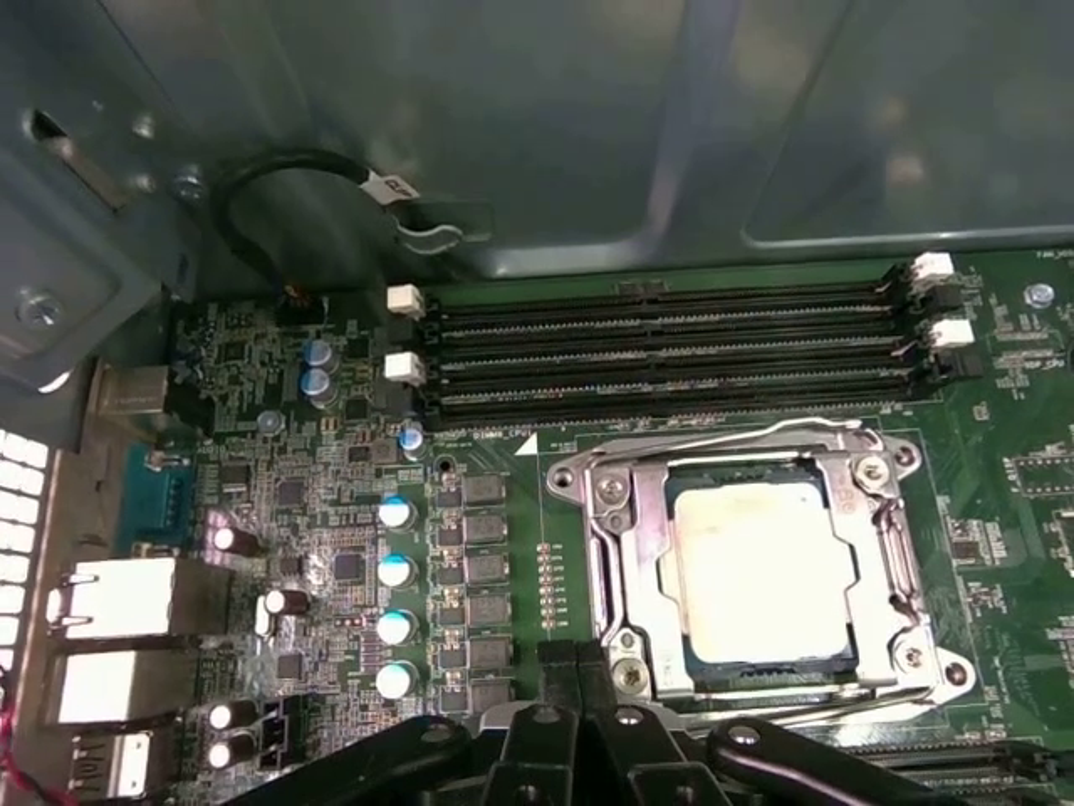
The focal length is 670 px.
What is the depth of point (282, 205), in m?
0.164
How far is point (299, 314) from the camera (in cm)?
20.0
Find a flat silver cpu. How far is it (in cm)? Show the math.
Pixel: (755, 565)
Opposite edges: (761, 482), (767, 661)
Span in the image = sqrt((767 - 761)**2 + (661 - 482)**2) = 179 px
Real span ~ 4.4 cm
Depth = focal length * real span / span in the image = 670 * 4.4 / 179 = 16.5 cm
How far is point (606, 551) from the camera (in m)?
0.171
